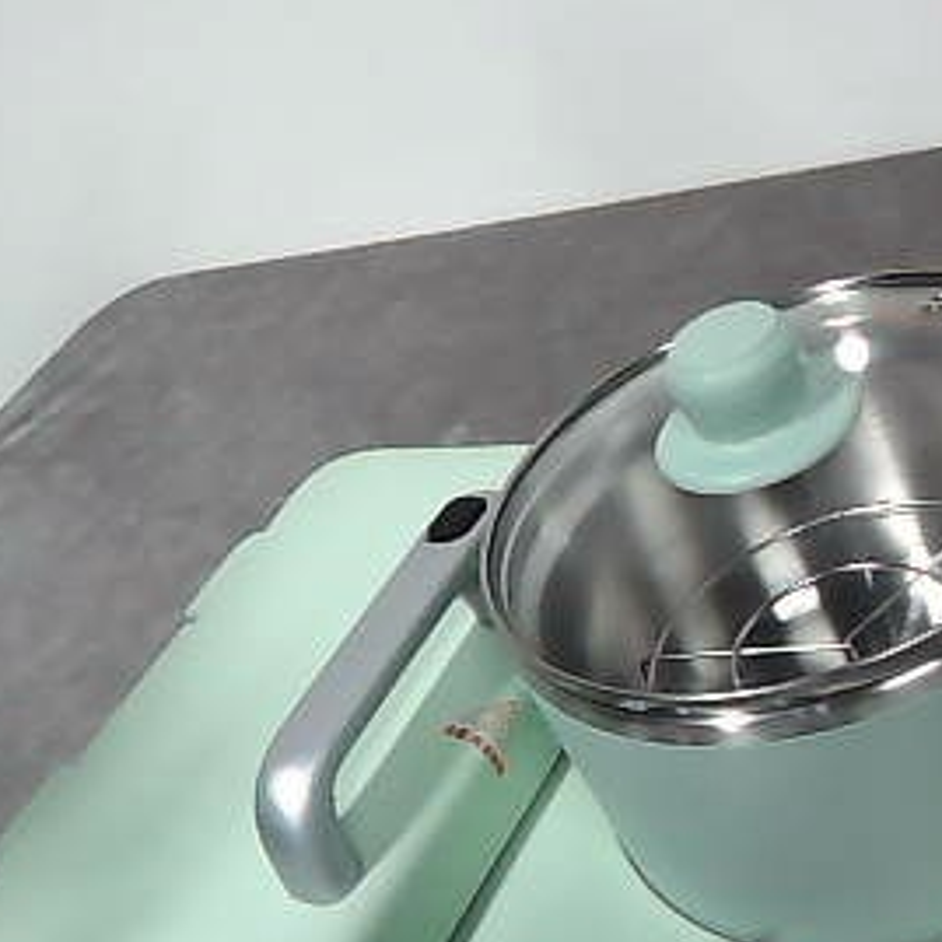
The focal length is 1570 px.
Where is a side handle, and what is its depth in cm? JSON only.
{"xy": [299, 828], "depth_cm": 42.6}
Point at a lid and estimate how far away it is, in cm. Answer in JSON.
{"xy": [838, 495], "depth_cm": 37.3}
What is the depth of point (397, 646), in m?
0.443
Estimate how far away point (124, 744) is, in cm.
54.0
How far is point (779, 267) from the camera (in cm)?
73.6
